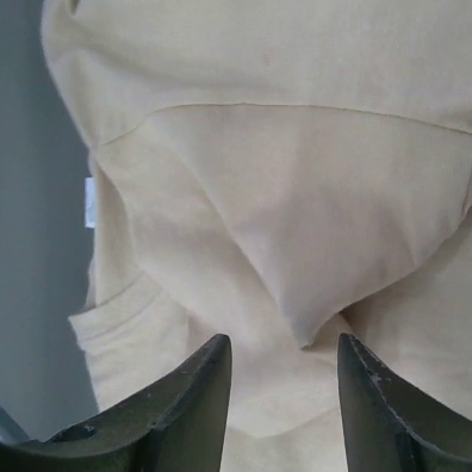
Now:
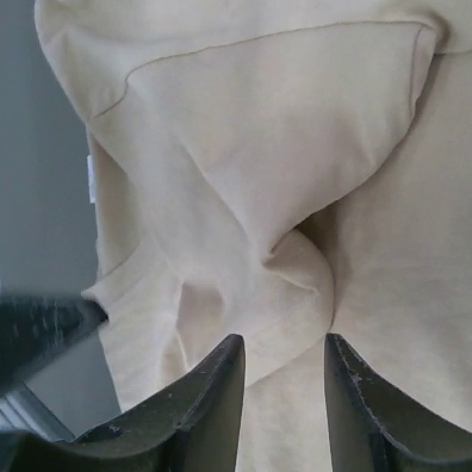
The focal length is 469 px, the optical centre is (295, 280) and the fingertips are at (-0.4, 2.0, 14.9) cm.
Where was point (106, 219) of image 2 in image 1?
[105, 246]
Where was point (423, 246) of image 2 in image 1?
[459, 341]
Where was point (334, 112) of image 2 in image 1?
[380, 201]
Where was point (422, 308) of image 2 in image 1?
[451, 397]
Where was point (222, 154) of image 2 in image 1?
[251, 213]
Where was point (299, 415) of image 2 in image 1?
out of view
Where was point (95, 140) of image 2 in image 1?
[100, 167]
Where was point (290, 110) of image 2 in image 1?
[331, 187]
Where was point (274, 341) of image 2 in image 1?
[291, 404]
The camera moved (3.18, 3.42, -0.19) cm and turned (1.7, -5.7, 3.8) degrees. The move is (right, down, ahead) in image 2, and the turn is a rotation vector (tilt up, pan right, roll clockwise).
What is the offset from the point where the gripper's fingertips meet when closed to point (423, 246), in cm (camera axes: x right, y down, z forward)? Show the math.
In image 1: (459, 341)
Lens distortion: small
Corrected for the turn = (459, 341) rotated by (-1.7, 5.7, -3.8) degrees = (519, 345)
Disparity in y = 345 - 246 = 99 px
Pixels from centre = 345 - 280 = 65 px
Depth = (focal length × move down - pixels from centre × move ahead) / disparity = (469 × 3.42 - 65 × (-0.19)) / 99 = (1603.98 - (-12.35)) / 99 = 1616.33 / 99 = 16.3 cm
Right of the camera = (x - centre x) × depth / focal length = (423 - 295) × 16.3 / 469 = 4.4 cm
Down from the camera = (y - centre y) × depth / focal length = (246 - 280) × 16.3 / 469 = -1.2 cm
From the fingertips = (right, down, depth) - fingertips = (4.4, -1.2, 16.3) - (-0.4, 2.0, 14.9) = (4.8, -3.2, 1.4) cm
Between the fingers? no
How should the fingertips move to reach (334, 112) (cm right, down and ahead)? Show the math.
In image 1: (380, 201)
Lens distortion: small
Corrected for the turn = (380, 201) rotated by (-1.7, 5.7, -3.8) degrees = (424, 206)
Disparity in y = 206 - 112 = 94 px
Pixels from centre = 206 - 280 = -74 px
Depth = (focal length × move down - pixels from centre × move ahead) / disparity = (469 × 3.42 - (-74) × (-0.19)) / 94 = (1603.98 - 14.06) / 94 = 1589.92 / 94 = 16.9 cm
Right of the camera = (x - centre x) × depth / focal length = (334 - 295) × 16.9 / 469 = 1.4 cm
Down from the camera = (y - centre y) × depth / focal length = (112 - 280) × 16.9 / 469 = -6.1 cm
From the fingertips = (right, down, depth) - fingertips = (1.4, -6.1, 16.9) - (-0.4, 2.0, 14.9) = (1.8, -8.1, 2.0) cm
Between the fingers? no
